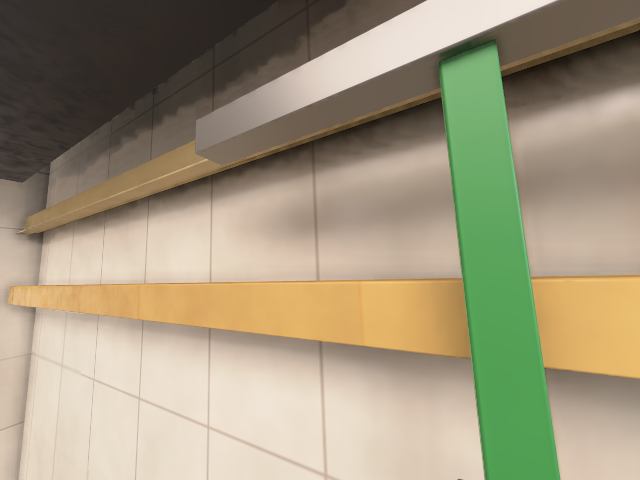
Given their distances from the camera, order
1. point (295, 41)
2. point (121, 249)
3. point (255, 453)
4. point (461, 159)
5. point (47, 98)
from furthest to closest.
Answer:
point (121, 249), point (47, 98), point (295, 41), point (255, 453), point (461, 159)

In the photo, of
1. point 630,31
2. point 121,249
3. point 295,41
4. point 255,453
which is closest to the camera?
point 630,31

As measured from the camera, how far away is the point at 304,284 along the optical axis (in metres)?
0.259

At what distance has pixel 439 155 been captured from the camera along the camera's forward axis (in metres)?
0.266

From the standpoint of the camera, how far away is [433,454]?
24.4 centimetres

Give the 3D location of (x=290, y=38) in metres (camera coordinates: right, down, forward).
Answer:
(-0.047, -0.324, 0.388)

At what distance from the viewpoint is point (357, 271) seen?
0.982 feet

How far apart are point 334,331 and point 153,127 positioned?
642 mm

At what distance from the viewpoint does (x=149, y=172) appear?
1.546 feet

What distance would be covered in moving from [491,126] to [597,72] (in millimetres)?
183

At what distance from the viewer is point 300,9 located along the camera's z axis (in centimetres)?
38.3

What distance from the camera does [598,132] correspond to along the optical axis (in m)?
0.207

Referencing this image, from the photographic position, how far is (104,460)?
54.9 cm

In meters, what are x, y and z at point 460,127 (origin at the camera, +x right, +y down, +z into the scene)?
(0.083, -0.067, 0.143)

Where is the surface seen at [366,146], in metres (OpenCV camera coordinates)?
(0.059, -0.120, 0.308)

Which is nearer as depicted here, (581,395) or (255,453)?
(581,395)

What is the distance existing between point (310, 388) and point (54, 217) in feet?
2.986

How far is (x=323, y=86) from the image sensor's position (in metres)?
0.185

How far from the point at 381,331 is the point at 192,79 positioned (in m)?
0.612

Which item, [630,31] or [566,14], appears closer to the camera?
[566,14]

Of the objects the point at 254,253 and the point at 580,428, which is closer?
the point at 580,428

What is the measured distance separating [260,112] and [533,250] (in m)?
0.277

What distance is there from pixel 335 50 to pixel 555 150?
21.5cm
